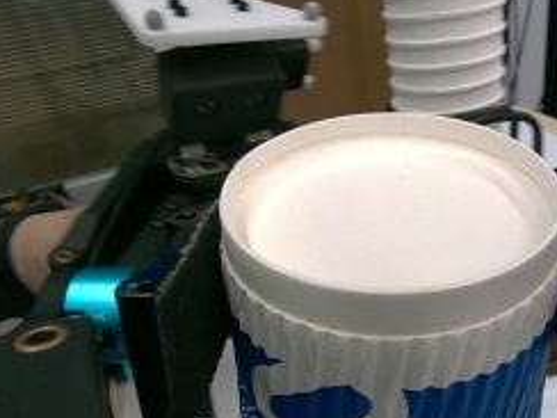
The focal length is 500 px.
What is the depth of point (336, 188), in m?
0.095
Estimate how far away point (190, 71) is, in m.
0.177
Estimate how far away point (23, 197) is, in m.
2.052
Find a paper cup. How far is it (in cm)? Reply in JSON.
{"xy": [393, 209], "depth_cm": 9.0}
